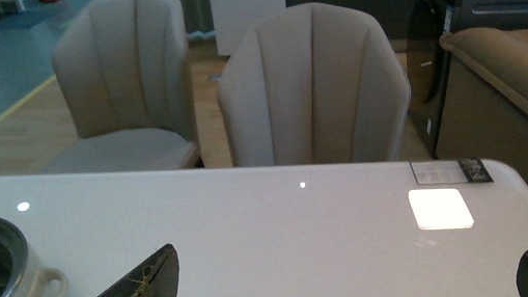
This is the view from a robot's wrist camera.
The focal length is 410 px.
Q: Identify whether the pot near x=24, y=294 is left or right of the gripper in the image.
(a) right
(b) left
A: (b) left
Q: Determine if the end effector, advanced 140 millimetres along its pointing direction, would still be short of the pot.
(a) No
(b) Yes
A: (b) Yes
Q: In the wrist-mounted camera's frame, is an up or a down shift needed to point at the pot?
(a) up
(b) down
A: (b) down
